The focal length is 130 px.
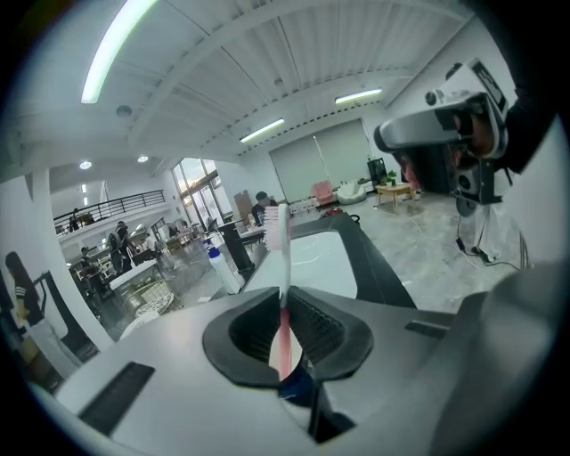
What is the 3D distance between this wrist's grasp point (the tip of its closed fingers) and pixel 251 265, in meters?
0.442

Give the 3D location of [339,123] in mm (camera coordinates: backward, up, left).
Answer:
(-3638, 3353, -1851)

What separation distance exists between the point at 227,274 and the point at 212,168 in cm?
579.9

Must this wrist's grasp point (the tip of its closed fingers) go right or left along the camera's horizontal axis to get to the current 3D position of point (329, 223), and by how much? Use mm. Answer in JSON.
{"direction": "right", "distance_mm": 244}

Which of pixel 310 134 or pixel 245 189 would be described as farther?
pixel 245 189

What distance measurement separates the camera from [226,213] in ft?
17.596

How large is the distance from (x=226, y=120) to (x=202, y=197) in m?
3.898

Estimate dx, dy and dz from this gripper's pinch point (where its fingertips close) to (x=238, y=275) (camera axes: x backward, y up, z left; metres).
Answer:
(-0.391, -0.153, 0.191)

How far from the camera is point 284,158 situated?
14.882 ft

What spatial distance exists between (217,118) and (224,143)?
3.998ft

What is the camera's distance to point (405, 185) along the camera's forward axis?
1849 millimetres

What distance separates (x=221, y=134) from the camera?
273.0cm

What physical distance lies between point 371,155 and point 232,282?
207.91 inches

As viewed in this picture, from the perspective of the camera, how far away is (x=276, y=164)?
4666 mm

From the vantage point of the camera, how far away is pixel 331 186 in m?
4.318

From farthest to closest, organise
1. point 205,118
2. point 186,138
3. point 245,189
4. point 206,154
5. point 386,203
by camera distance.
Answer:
point 245,189 → point 206,154 → point 386,203 → point 186,138 → point 205,118

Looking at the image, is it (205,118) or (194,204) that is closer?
(205,118)

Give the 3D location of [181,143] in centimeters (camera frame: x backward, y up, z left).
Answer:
(-230.4, 181.2, 231.3)

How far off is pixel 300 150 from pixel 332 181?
1571mm

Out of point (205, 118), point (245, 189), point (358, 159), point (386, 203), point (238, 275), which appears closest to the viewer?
point (238, 275)

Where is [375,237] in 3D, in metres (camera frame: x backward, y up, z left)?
(-1.781, -0.200, -1.374)

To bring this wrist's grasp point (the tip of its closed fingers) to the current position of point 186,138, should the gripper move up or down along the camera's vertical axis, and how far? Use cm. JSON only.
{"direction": "up", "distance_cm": 191.8}

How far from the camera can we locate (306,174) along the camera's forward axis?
14.959 ft

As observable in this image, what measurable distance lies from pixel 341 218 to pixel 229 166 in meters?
5.209

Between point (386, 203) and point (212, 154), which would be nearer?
point (386, 203)

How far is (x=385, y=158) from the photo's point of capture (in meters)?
3.605

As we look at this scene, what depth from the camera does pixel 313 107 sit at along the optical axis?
286.6 cm
